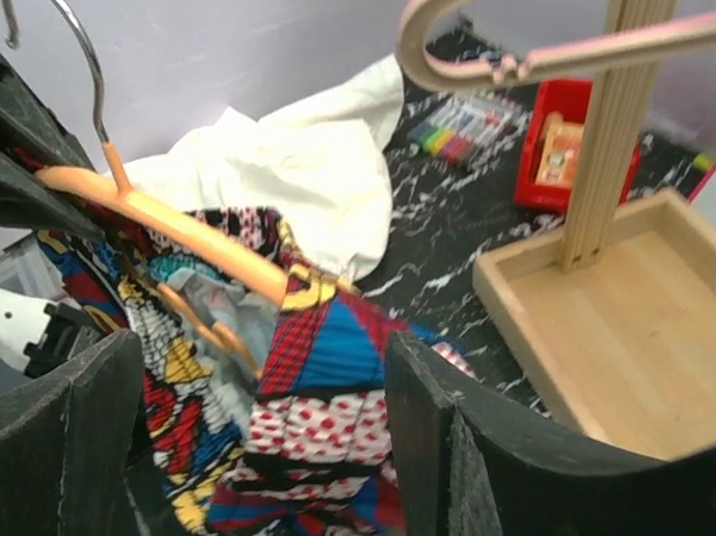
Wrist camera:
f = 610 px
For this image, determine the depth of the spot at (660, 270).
70.4 cm
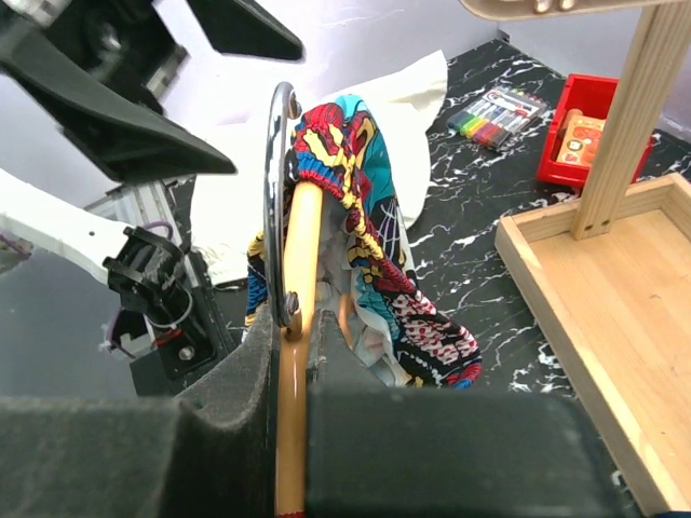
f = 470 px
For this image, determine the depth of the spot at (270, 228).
13.8 cm
